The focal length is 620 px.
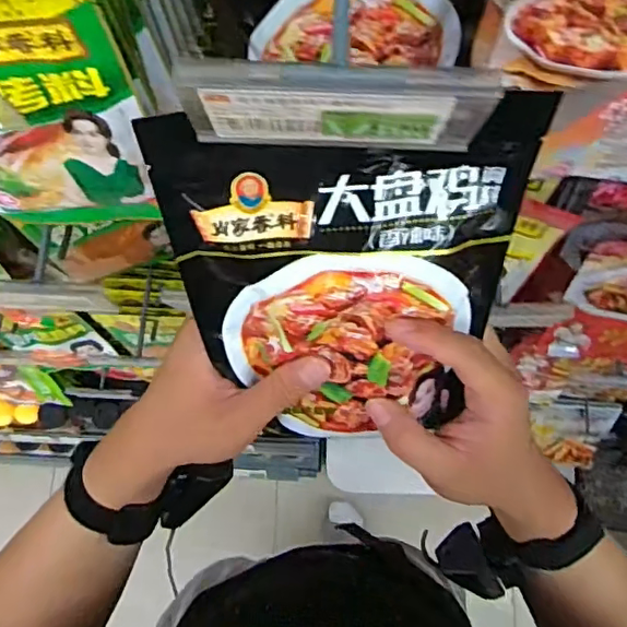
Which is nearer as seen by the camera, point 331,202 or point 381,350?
point 331,202

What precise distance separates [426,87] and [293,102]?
0.138 ft

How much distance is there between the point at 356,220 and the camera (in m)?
0.271

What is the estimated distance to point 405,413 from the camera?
0.338 m

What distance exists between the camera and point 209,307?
12.04 inches

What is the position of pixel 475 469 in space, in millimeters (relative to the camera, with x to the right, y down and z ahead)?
(89, 85, 340)

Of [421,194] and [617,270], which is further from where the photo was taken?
[617,270]

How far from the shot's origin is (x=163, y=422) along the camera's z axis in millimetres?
348

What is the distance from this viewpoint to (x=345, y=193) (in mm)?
263

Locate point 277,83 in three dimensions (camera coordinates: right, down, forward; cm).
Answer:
(-1.1, -7.2, 19.3)

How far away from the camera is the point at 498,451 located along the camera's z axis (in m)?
0.342

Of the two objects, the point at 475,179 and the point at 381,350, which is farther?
the point at 381,350

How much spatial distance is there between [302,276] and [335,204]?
0.125 ft

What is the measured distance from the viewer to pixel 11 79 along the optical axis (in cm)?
29.3

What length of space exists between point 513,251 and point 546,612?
292 mm

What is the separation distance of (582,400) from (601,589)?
29.35 inches

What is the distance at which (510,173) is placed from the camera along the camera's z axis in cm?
26.4

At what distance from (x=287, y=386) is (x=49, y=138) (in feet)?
0.594

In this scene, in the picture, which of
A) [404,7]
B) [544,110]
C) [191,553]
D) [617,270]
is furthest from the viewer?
[191,553]

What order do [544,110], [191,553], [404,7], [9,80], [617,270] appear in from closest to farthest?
[544,110], [9,80], [404,7], [617,270], [191,553]

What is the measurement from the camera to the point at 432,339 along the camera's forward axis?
300 mm

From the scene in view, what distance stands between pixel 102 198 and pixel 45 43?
11.2 cm

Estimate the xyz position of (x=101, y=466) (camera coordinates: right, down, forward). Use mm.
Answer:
(-128, 93, 375)
